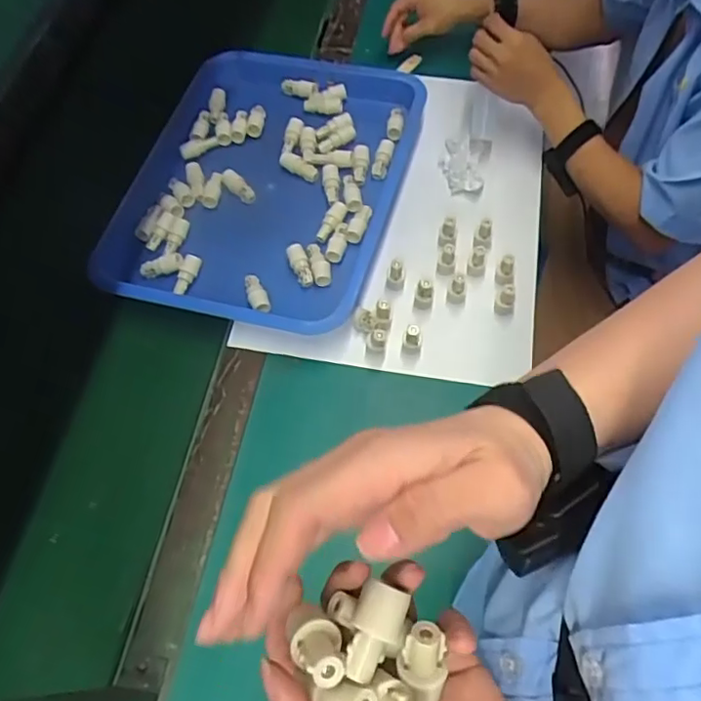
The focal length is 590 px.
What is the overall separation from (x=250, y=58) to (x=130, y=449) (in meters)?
0.608

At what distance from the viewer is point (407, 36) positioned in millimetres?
889

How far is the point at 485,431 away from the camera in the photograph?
25.3cm

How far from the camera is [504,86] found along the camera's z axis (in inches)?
29.32

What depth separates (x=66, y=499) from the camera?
637mm

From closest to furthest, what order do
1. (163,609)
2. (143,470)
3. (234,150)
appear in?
(163,609) < (143,470) < (234,150)

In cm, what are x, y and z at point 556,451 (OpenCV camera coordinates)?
(9.3, 4.6, 27.0)

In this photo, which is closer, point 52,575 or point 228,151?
point 52,575

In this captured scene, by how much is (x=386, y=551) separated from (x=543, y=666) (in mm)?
130

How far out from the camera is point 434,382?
0.678 meters

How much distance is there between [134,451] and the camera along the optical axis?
0.667m

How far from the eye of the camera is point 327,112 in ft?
2.858

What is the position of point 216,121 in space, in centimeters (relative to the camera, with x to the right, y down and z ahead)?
(-19.7, -33.6, 87.4)

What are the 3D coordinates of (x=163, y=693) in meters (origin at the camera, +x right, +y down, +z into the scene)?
(-0.172, 0.315, 0.546)

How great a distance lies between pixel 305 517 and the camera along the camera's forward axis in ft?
0.710

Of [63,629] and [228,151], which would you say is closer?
[63,629]

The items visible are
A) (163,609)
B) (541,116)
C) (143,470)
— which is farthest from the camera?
(541,116)

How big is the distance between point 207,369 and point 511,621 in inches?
18.25

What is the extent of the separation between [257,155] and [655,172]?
0.501 metres

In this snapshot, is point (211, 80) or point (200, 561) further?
point (211, 80)

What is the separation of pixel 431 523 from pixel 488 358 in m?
0.483

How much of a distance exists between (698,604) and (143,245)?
2.422 ft

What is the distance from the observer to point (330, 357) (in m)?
0.696
